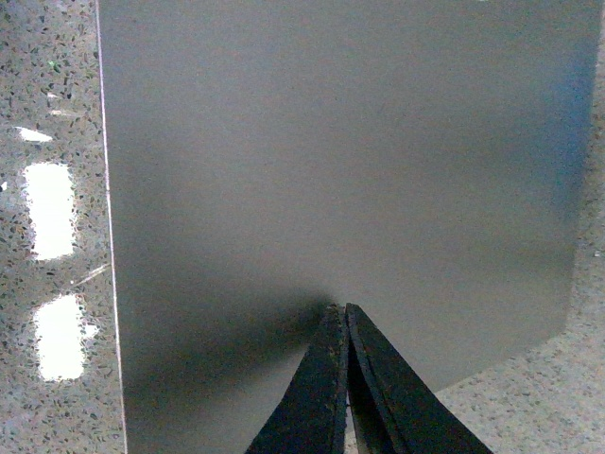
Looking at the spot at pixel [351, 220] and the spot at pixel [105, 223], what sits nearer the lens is the spot at pixel [351, 220].
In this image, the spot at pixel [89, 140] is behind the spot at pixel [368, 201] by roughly 6.3 centimeters.
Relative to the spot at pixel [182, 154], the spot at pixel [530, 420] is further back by 13.9 centimeters.
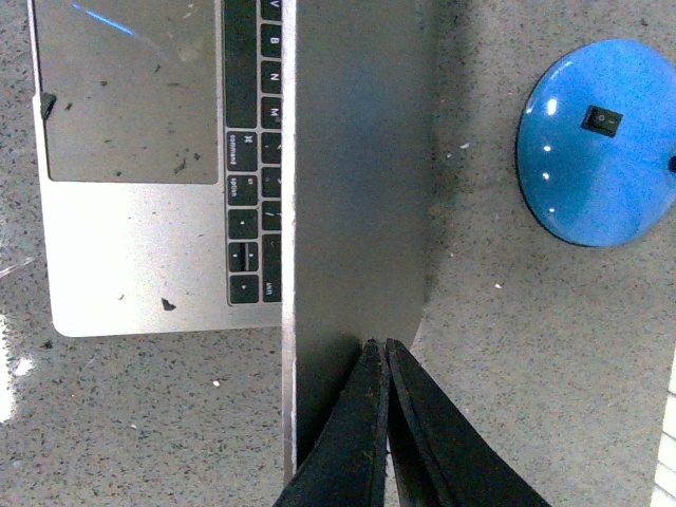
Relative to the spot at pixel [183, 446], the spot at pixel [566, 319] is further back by 5.5 centimeters.
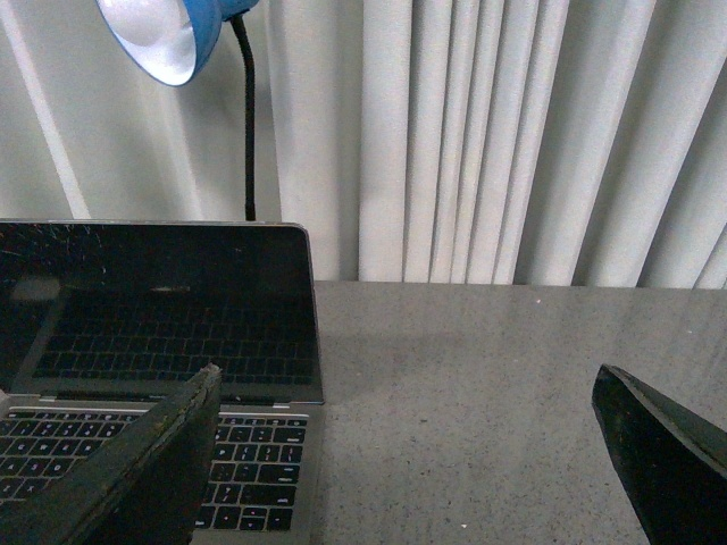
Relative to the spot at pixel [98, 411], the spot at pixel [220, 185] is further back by 15.5 centimeters.
